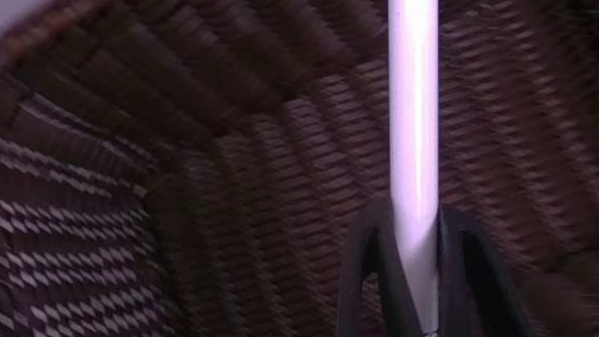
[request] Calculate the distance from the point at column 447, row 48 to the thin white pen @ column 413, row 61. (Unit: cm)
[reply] approximately 19.0cm
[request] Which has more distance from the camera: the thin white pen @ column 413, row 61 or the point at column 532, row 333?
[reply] the thin white pen @ column 413, row 61
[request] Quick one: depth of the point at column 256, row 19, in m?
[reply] approximately 0.273m
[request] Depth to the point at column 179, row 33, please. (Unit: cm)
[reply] approximately 26.9cm
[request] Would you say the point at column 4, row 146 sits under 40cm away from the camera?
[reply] yep
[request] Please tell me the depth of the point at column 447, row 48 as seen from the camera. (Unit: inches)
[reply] approximately 11.6in
